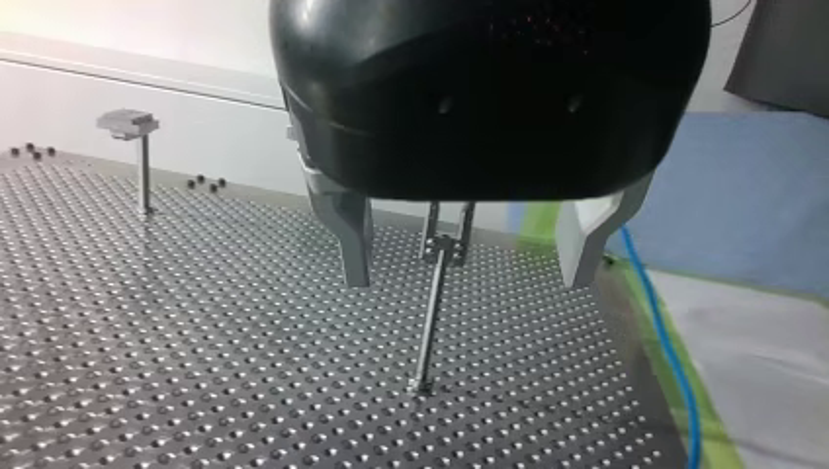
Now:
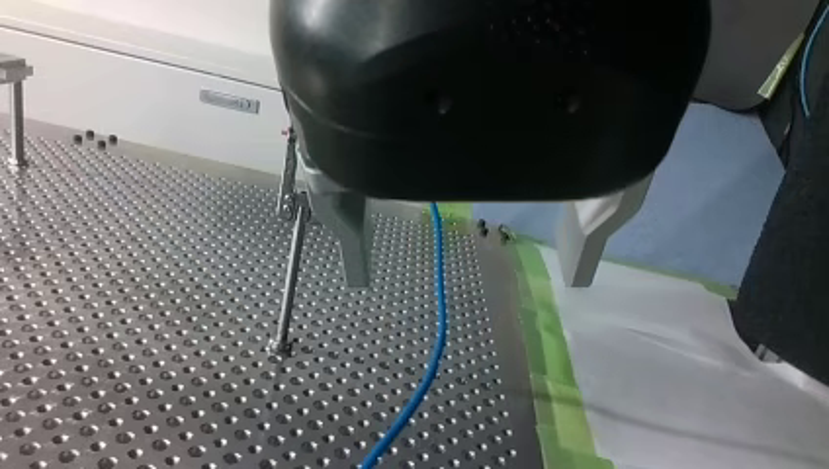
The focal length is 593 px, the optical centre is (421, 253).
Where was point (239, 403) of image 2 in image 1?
[396, 446]
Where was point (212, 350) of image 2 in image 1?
[359, 392]
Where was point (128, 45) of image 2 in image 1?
[218, 90]
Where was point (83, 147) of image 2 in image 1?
[197, 192]
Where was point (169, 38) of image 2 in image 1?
[253, 79]
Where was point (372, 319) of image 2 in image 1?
[499, 355]
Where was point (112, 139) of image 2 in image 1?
[221, 182]
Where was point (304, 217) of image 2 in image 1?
[445, 260]
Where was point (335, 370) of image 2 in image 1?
[477, 410]
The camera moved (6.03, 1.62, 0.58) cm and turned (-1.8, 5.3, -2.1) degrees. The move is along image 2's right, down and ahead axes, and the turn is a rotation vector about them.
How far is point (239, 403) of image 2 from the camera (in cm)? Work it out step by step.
In image 1: (396, 446)
Lens distortion: small
Without the rotation = (396, 446) rotated by (1.8, -5.3, 2.1) degrees = (334, 425)
Parallax in x = 334 - 239 = 95 px
Pixels from centre = 334 - 421 = -87 px
Depth = (focal length * move right - pixels from centre * move ahead) / parallax = (593 * 6.03 - (-87) * 0.58) / 95 = (3575.79 - (-50.46)) / 95 = 3626.25 / 95 = 38.2 cm
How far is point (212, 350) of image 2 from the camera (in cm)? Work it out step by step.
In image 1: (359, 392)
Lens distortion: small
Without the rotation = (359, 392) rotated by (1.8, -5.3, 2.1) degrees = (299, 371)
Parallax in x = 299 - 212 = 87 px
Pixels from centre = 299 - 421 = -122 px
Depth = (focal length * move right - pixels from centre * move ahead) / parallax = (593 * 6.03 - (-122) * 0.58) / 87 = (3575.79 - (-70.76)) / 87 = 3646.55 / 87 = 41.9 cm
